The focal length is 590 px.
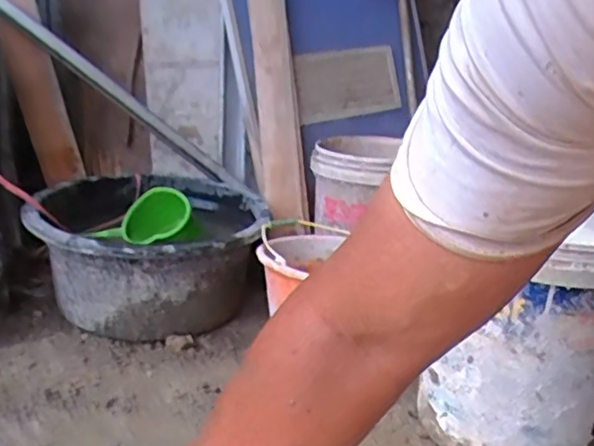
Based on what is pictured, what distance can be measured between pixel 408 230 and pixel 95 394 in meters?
0.87

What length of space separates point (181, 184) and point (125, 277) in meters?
0.43

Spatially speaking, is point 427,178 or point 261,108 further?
point 261,108

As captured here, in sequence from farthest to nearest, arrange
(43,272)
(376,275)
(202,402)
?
(43,272) > (202,402) > (376,275)

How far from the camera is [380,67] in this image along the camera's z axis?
1.59 m

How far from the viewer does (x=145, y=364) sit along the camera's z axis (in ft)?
3.64

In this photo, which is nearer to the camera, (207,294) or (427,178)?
(427,178)

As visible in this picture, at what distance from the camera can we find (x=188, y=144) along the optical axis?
1.51m

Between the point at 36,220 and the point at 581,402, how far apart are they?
99.8cm

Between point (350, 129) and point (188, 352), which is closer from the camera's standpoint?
point (188, 352)

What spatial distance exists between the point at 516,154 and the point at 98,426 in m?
0.88

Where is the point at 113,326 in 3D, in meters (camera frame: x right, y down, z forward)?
(-0.364, 0.205, 1.165)

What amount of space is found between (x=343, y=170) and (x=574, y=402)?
63.0cm

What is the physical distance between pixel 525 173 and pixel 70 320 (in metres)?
1.14

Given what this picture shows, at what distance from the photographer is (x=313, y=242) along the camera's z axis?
4.159 ft

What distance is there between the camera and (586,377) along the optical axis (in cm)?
83.1

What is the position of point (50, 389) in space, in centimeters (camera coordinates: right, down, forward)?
(-42.9, 29.0, 102.4)

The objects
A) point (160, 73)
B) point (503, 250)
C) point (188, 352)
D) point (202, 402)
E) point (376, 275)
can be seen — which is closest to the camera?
point (503, 250)

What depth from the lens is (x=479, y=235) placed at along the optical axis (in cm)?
29.1

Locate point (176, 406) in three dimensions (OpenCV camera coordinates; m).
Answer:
(-0.204, 0.310, 0.997)

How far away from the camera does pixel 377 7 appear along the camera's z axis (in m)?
1.58

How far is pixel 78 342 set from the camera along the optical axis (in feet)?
3.81

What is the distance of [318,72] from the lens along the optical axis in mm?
1494
